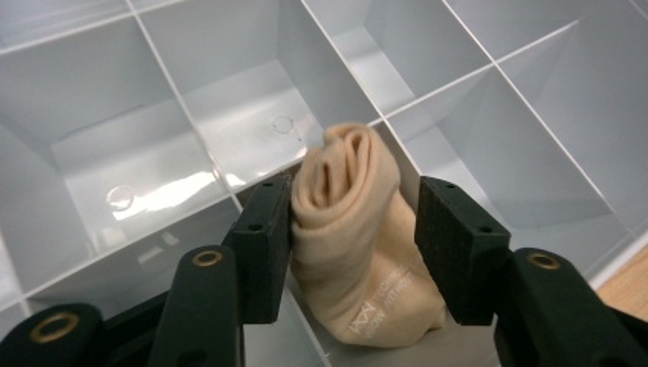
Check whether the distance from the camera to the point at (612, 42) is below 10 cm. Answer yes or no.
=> No.
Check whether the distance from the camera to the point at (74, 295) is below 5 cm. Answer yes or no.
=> No.
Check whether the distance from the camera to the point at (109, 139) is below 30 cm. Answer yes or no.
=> Yes.
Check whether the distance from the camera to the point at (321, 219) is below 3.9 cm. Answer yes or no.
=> No.
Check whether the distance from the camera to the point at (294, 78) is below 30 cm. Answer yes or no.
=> Yes.
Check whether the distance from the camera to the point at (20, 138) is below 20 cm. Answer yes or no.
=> Yes.
